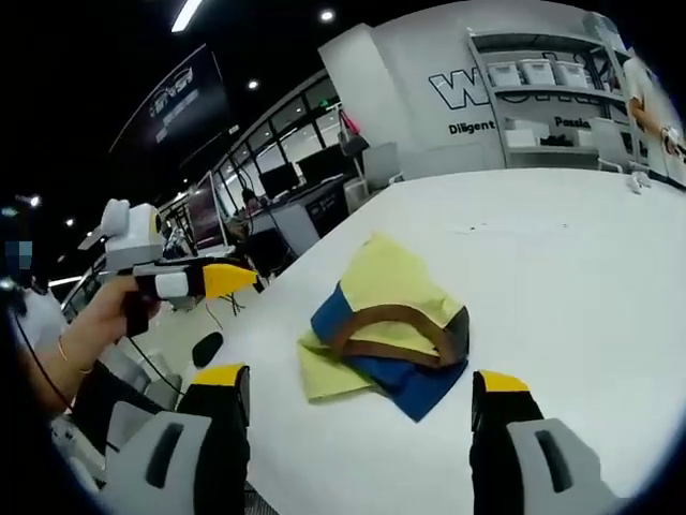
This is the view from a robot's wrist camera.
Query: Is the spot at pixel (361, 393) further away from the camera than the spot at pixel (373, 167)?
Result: No
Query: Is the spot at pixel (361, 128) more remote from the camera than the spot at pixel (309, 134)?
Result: No
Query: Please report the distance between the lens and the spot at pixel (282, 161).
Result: About 4.04 m
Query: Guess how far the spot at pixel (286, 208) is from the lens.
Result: About 2.20 m
